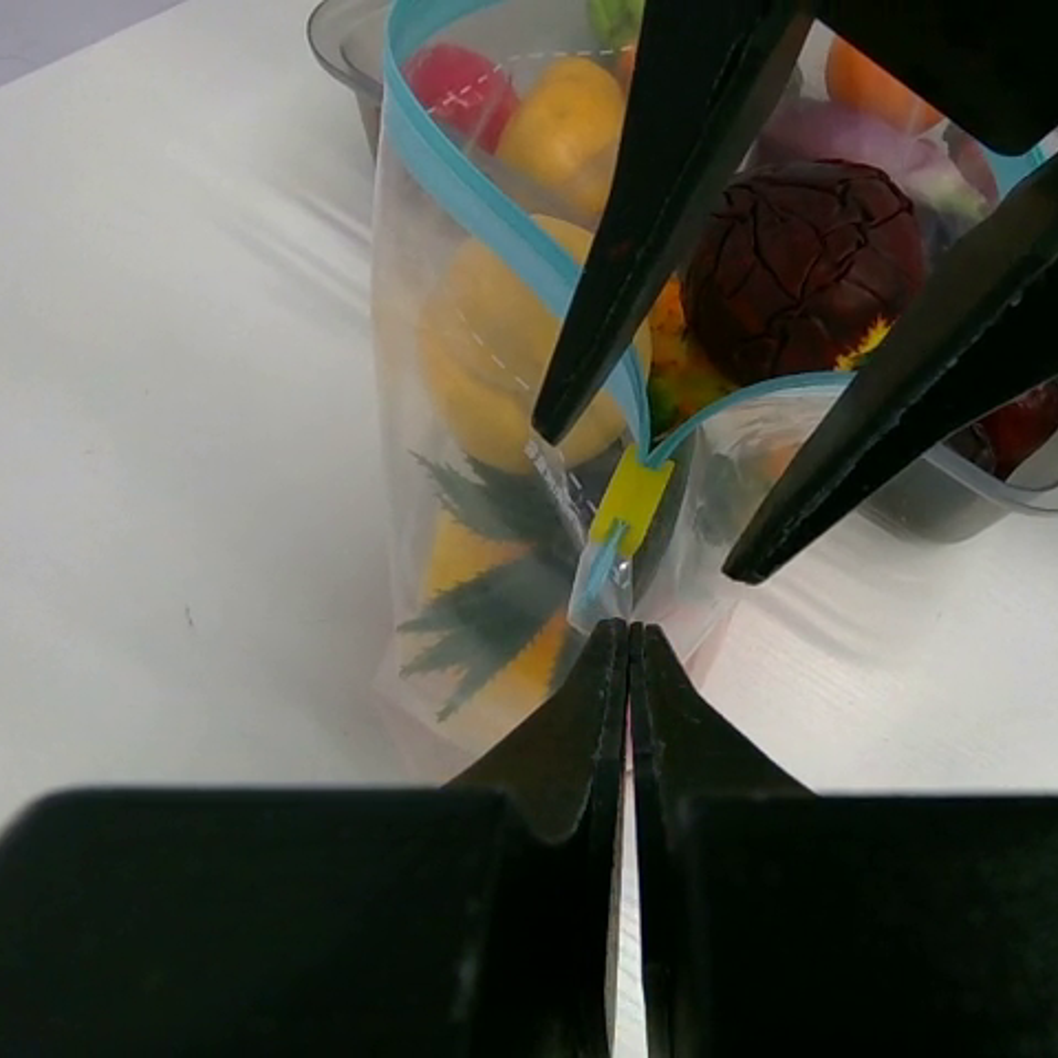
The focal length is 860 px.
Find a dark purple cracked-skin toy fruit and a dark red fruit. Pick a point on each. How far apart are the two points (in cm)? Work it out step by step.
Dark purple cracked-skin toy fruit: pixel (803, 274), depth ~ 22.8 cm
Dark red fruit: pixel (1023, 424), depth ~ 40.5 cm
Offset across the image ~ 13.8 cm
Depth offset = 40.5 - 22.8 = 17.7 cm
Total distance = sqrt(offset across the image**2 + depth offset**2) = sqrt(13.8**2 + 17.7**2) = 22.4 cm
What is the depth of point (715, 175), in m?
0.108
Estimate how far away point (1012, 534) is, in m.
0.440
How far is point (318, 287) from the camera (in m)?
0.438
